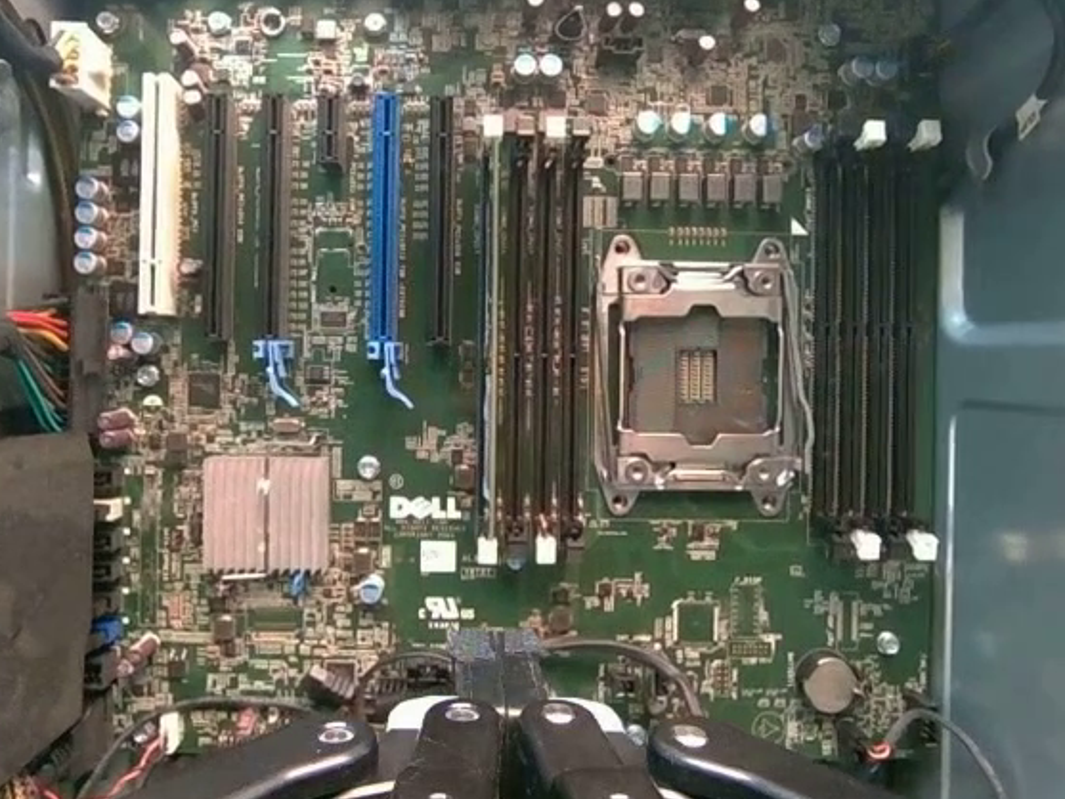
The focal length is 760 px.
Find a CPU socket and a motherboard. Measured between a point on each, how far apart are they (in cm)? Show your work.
CPU socket: at (696, 346), depth ~ 27.9 cm
Motherboard: at (519, 289), depth ~ 28.0 cm
Difference in the image plane ~ 6.9 cm
Depth difference = 28.0 - 27.9 = 0.1 cm
Straight-line distance = sqrt(difference in the image plane**2 + depth difference**2) = sqrt(6.9**2 + 0.1**2) = 6.9 cm
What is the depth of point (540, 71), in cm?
27.8
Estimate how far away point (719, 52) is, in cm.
28.3
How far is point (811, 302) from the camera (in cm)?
28.3
